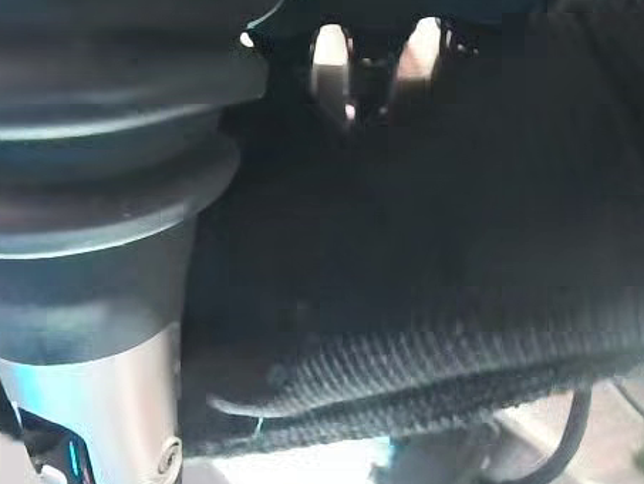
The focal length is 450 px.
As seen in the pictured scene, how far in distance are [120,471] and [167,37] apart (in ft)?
0.212

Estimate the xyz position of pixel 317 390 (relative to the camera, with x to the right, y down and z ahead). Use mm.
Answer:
(-1, 24, 69)

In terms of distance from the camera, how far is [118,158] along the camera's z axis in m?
0.050

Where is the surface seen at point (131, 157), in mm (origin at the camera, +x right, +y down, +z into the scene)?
(-21, -9, 50)

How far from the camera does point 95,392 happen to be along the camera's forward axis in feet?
0.205

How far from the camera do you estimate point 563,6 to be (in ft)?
0.239

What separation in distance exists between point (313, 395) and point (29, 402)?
1.69 inches

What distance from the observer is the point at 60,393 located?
6.2 centimetres

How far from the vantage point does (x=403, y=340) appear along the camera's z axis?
0.209ft

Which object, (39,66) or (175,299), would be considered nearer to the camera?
(39,66)

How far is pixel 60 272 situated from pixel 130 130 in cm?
2.0

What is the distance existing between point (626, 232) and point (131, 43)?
6.2 cm

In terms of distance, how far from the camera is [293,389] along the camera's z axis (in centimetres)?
7.1

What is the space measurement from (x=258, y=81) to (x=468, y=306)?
0.132ft

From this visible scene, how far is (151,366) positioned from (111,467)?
0.065 feet

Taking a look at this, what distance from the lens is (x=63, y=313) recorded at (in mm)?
56

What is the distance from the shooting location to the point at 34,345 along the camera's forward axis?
0.058 metres

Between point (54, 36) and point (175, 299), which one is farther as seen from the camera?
point (175, 299)

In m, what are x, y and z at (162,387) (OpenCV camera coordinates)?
(-0.025, 0.023, 0.068)

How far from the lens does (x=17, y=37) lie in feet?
0.128
